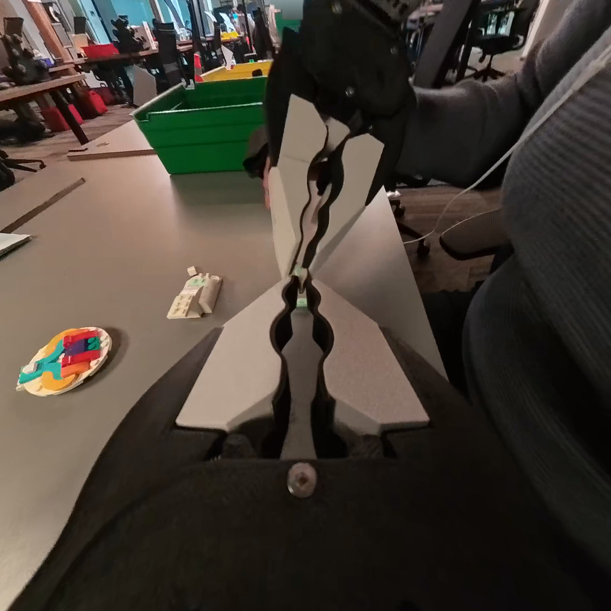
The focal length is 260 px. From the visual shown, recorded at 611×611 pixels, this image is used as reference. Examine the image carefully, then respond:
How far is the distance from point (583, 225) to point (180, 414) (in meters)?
0.215

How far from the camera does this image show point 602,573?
0.151 meters

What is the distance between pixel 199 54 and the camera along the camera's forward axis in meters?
2.704

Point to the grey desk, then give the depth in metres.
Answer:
(99, 231), 0.378 metres

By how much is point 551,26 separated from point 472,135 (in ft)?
22.710

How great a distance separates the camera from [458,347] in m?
0.319

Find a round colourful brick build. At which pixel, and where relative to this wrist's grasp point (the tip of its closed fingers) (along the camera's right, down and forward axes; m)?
(66, 360), offset (-0.191, 0.059, 0.053)

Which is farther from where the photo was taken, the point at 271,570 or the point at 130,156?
the point at 130,156

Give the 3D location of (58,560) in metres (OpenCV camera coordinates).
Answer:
(-0.042, 0.043, 0.043)

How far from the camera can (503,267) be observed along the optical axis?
0.834 feet

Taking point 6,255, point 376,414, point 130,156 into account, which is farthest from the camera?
point 130,156

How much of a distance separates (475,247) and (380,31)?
348mm

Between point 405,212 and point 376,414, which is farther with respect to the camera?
point 405,212

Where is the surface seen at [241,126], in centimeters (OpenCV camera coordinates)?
(-10.7, -29.6, 42.5)

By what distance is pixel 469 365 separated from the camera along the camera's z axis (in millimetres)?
248

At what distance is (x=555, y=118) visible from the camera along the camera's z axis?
0.539 feet

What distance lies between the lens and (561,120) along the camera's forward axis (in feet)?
0.522

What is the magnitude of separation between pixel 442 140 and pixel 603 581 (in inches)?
14.32

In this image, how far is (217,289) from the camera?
0.267 meters
